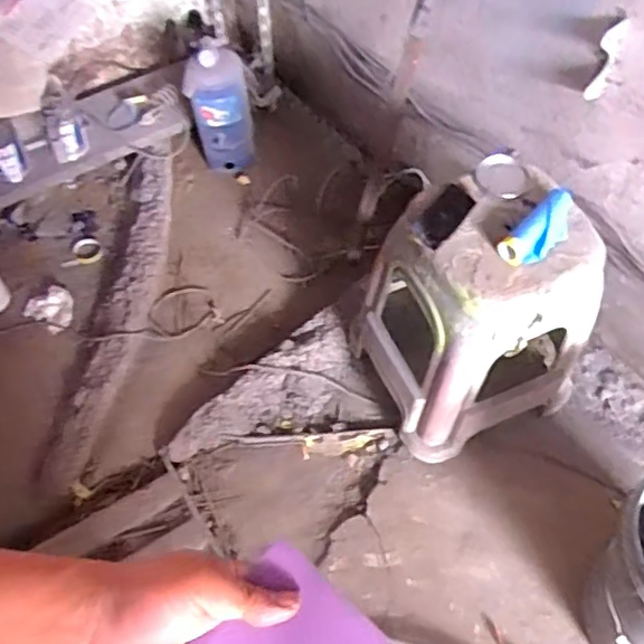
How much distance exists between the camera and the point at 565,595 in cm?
126.1

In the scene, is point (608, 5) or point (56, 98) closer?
point (608, 5)

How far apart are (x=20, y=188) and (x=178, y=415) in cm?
87.2

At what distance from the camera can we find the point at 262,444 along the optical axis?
1.468m

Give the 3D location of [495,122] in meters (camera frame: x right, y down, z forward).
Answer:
(0.396, -0.454, 1.525)

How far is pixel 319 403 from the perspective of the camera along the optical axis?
1514 millimetres

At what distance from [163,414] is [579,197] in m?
1.026

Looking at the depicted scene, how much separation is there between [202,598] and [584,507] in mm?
1216

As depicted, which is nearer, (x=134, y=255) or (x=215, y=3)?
(x=134, y=255)

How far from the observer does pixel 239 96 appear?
1713 mm

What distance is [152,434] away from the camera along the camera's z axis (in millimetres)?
1484

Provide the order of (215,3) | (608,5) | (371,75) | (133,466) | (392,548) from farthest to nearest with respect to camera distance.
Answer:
(215,3) > (371,75) > (133,466) > (392,548) > (608,5)

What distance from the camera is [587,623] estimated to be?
1.212 meters

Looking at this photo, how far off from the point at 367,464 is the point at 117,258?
0.864 metres

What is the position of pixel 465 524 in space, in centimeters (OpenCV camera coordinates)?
(29.3, 41.4, 134.4)

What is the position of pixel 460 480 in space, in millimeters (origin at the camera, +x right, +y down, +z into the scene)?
(292, 335, 1395)

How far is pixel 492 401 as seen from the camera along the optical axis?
4.259ft

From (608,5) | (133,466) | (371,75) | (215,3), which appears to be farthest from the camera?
(215,3)

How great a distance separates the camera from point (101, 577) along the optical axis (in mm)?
365

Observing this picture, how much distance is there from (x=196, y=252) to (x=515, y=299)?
1.021 m

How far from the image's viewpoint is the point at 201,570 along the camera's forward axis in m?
0.363

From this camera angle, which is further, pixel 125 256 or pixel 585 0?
pixel 125 256

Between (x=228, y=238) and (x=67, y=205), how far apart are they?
0.499 m
